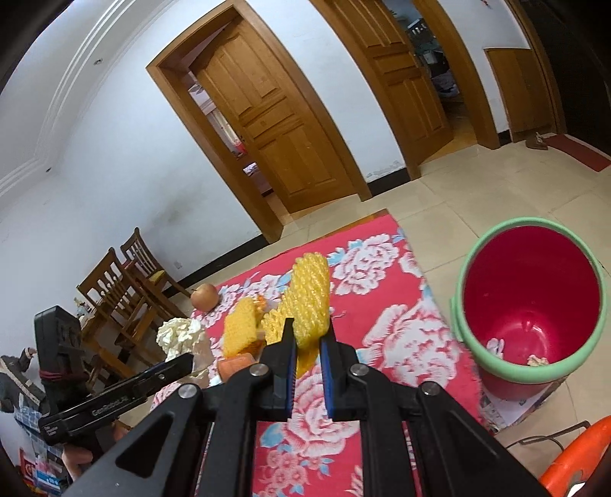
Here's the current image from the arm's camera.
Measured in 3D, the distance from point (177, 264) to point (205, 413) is 2.638 m.
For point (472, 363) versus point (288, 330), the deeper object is point (472, 363).
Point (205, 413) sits 0.061 m from the camera.
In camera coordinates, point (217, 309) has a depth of 0.521 m.
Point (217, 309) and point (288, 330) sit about 0.464 m from each other.
